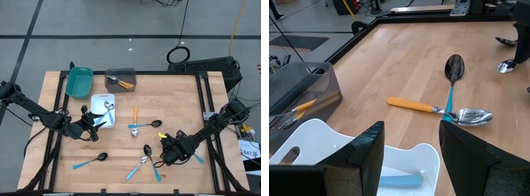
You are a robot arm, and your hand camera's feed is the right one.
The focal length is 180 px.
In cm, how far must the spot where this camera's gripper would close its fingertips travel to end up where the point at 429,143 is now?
18.1

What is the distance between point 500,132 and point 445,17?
46.4 centimetres

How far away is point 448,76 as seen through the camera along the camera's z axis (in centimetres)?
38.3

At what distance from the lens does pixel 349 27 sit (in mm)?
3271

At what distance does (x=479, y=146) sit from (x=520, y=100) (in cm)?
30.0

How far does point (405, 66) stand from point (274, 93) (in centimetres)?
30.9

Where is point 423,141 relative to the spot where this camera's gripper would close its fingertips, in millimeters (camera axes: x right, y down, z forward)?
(32, 49, 172)

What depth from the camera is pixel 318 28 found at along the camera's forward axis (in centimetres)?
351.8

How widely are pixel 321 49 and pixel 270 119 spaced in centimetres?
272.2

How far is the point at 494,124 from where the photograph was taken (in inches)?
11.17

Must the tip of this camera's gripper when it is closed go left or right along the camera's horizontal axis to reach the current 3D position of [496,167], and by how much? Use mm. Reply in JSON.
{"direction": "right", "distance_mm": 25}

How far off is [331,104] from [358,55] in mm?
234

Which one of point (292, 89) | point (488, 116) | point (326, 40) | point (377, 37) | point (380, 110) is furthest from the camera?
point (326, 40)

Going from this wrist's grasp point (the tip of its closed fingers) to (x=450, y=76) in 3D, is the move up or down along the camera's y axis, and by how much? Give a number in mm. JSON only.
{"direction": "up", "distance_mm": 67}

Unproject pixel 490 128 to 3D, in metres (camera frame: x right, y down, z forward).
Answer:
(0.143, 0.048, 0.280)

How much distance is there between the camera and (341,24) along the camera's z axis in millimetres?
3494

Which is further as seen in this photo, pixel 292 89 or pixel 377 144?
pixel 292 89

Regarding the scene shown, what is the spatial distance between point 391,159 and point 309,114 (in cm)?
17.7

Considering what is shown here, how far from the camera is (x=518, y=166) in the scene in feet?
0.188

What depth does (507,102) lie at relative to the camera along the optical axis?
0.313 m

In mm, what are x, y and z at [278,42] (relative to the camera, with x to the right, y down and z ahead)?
(-2373, -1088, 3328)

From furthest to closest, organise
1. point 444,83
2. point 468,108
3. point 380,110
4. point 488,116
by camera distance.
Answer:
point 444,83
point 380,110
point 468,108
point 488,116

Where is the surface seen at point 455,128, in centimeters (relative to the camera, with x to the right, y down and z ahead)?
(2.9, 1.6, 9.3)

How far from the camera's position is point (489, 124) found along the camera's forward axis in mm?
285

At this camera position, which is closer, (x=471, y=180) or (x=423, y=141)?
(x=471, y=180)

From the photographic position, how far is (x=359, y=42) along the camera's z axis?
24.17 inches
